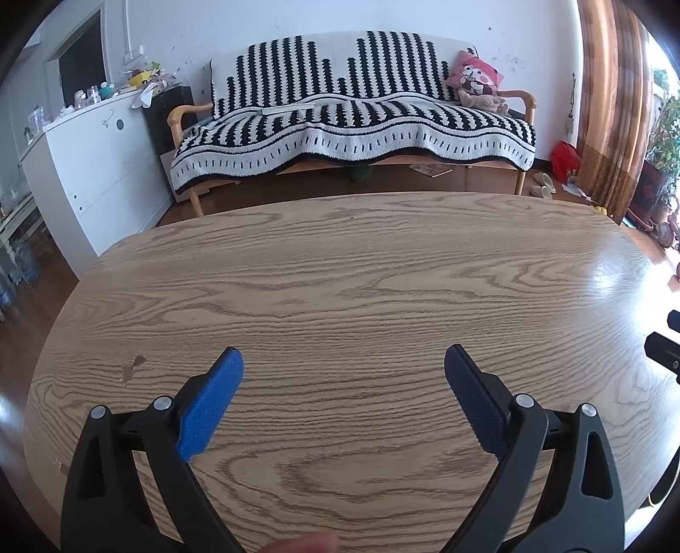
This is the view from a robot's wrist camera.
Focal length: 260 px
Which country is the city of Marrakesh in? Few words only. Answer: Morocco, in North Africa
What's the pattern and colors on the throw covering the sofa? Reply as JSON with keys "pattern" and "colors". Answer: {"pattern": "jagged stripes", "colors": ["black", "white"]}
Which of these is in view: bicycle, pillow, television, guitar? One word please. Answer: Pillow
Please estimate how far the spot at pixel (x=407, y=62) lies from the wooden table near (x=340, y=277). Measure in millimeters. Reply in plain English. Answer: About 1482 mm.
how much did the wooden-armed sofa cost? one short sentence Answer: I can't tell its price from a photo.
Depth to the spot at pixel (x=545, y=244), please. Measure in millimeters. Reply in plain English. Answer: 294 mm or so.
